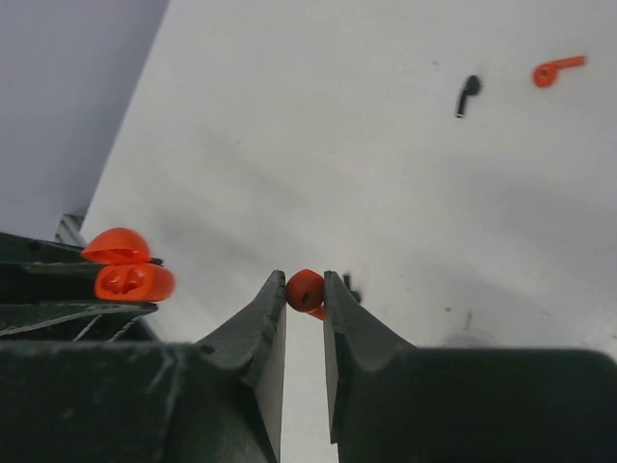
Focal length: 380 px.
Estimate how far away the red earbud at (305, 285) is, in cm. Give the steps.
True span ≈ 1.7 cm
Endpoints: (305, 269), (305, 313)
Apparent span = 313 - 269 = 44 px
Distance from the camera = focal length · true span / apparent span = 380 · 1.7 / 44 = 14.7 cm
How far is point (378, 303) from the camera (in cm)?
32.1
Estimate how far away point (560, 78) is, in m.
0.27
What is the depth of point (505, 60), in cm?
29.0
